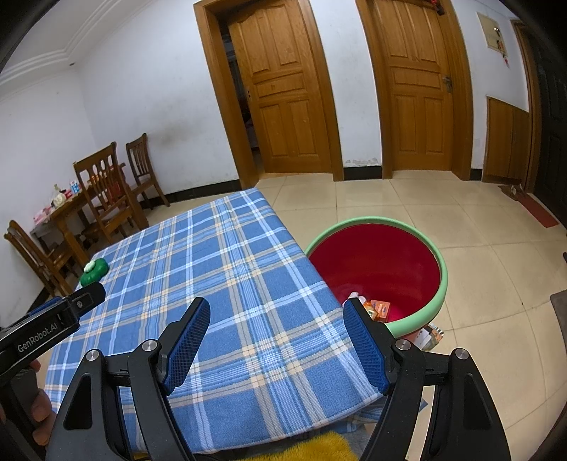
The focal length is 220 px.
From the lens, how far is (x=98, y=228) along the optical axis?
1213 mm

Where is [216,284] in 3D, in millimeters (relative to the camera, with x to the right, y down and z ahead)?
(-91, 60, 308)

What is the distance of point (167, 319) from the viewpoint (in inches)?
10.55

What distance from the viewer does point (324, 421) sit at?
137 millimetres

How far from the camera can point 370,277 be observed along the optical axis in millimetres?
456

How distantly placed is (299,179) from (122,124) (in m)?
2.220

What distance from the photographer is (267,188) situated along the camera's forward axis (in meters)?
2.050

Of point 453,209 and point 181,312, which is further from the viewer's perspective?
point 453,209

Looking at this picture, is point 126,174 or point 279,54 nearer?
point 279,54

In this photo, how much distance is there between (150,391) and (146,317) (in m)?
0.290

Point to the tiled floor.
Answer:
(478, 220)

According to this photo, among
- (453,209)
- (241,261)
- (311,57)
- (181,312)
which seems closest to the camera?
(181,312)

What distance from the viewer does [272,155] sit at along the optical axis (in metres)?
2.226

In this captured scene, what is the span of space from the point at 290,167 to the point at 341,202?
900 millimetres

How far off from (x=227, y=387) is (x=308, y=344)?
0.095 metres

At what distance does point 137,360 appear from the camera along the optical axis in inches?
2.35

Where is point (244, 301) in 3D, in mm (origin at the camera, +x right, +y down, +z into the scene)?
(-43, 75, 271)

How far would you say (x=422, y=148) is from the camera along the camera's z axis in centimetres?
166.4
